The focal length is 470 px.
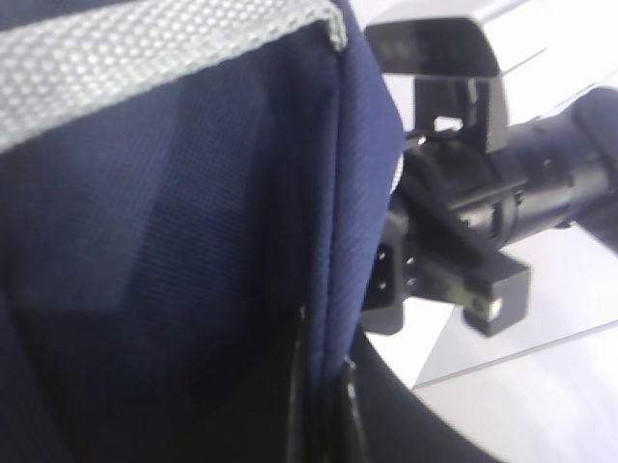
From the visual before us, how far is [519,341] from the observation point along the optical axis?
744 millimetres

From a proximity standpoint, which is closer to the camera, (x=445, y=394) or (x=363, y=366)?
(x=363, y=366)

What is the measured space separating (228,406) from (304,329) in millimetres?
28

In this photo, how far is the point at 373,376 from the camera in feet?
0.276

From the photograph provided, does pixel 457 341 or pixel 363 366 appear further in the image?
pixel 457 341

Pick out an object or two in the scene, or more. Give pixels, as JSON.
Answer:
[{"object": "grey webbing handle", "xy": [146, 58]}]

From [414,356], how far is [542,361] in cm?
22.3

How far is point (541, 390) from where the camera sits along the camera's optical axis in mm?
747

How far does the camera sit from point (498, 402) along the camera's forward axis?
30.86 inches

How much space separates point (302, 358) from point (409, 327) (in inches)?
24.89

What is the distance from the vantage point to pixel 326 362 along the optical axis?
9.0cm

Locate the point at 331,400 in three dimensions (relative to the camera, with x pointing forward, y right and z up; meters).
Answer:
(0.088, 0.004, -0.034)

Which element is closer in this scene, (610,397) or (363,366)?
(363,366)

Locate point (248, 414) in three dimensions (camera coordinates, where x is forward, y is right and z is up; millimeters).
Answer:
(73, -9, -30)

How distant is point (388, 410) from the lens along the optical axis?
74 millimetres

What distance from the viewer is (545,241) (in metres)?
0.691

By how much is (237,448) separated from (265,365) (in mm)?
25

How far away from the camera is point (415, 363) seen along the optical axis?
0.661 meters
